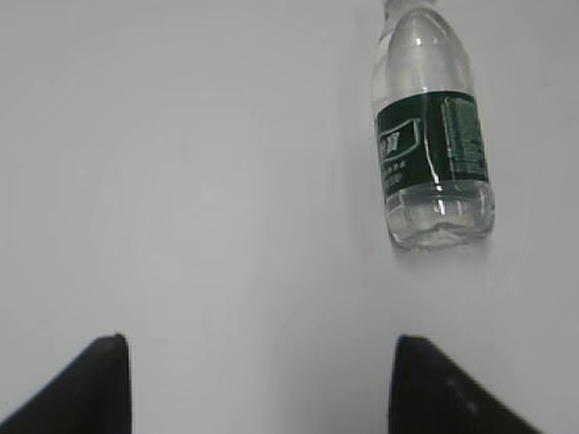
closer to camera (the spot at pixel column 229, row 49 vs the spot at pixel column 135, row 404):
The spot at pixel column 135, row 404.
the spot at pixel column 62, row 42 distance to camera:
45.4 centimeters.
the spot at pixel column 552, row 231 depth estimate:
41.4 centimeters.
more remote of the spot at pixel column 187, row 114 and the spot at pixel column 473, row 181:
The spot at pixel column 187, row 114.
